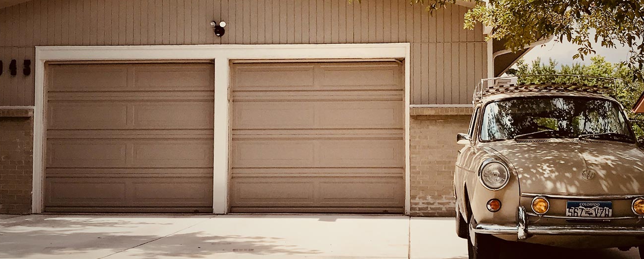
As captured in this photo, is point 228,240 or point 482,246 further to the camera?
point 228,240

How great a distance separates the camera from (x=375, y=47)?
1155 cm

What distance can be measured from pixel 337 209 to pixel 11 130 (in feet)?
18.4

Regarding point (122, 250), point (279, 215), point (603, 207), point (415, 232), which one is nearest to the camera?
point (603, 207)

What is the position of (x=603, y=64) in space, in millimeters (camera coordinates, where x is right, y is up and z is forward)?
(22011, 5059, 54107)

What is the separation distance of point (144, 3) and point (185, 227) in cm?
414

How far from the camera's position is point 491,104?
7124 millimetres

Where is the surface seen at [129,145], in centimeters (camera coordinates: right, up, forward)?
(-326, -27, 1214)

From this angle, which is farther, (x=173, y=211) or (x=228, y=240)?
(x=173, y=211)

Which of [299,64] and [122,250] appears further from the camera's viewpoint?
[299,64]

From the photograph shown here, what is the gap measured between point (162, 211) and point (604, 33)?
7557 millimetres

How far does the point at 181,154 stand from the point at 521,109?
21.9 feet

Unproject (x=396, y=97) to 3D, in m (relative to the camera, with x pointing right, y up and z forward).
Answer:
(1.25, 0.53, 11.74)

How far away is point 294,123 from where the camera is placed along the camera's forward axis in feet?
39.0

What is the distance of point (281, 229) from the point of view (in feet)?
32.1

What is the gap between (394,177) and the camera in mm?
11684

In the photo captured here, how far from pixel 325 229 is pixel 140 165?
13.2 ft

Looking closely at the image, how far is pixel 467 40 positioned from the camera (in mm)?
11309

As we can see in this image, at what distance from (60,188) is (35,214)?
57cm

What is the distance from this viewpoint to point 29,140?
12.0 m

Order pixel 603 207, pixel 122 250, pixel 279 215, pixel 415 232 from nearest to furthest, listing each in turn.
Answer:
pixel 603 207 < pixel 122 250 < pixel 415 232 < pixel 279 215

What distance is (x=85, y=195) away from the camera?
1222 cm

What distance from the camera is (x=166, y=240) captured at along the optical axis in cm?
866
